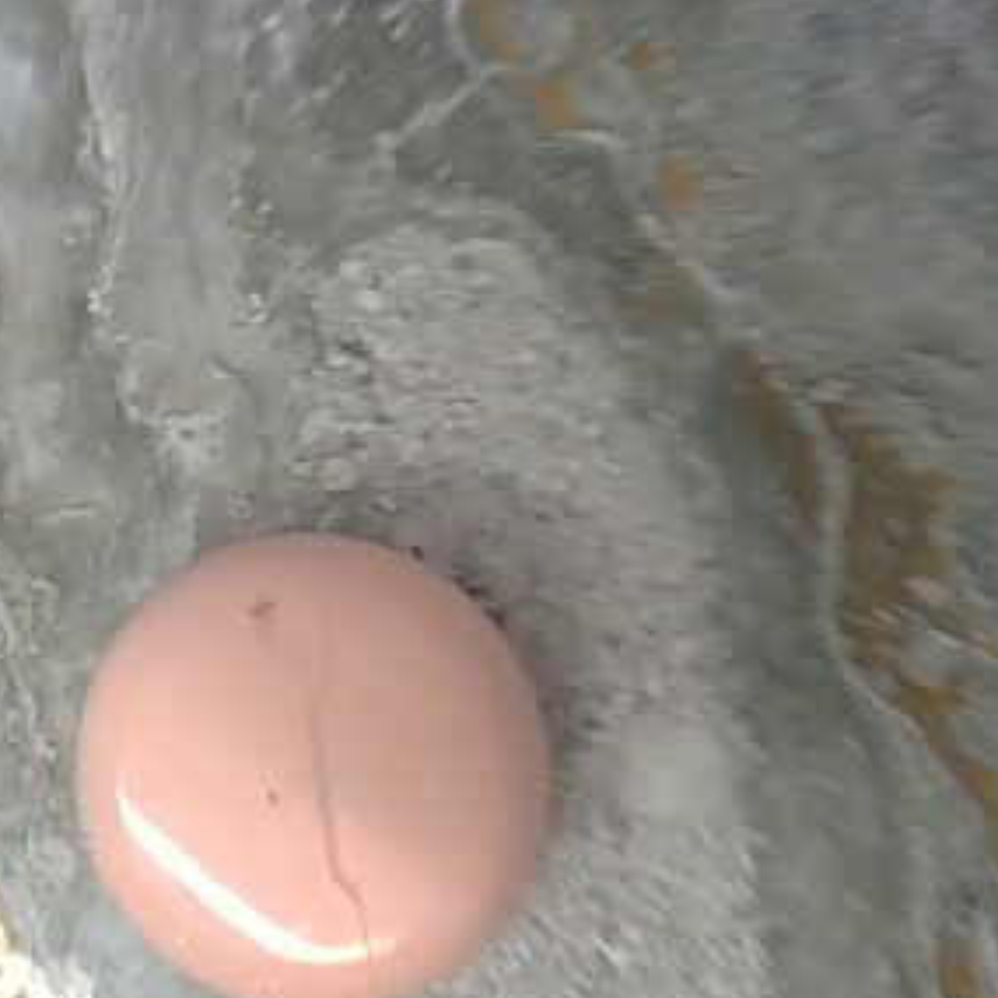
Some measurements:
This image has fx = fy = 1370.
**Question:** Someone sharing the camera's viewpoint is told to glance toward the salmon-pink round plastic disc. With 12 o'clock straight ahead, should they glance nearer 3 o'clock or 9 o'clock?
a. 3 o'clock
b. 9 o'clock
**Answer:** b.

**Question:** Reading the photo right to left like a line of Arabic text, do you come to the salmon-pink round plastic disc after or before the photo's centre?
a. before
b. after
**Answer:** b.

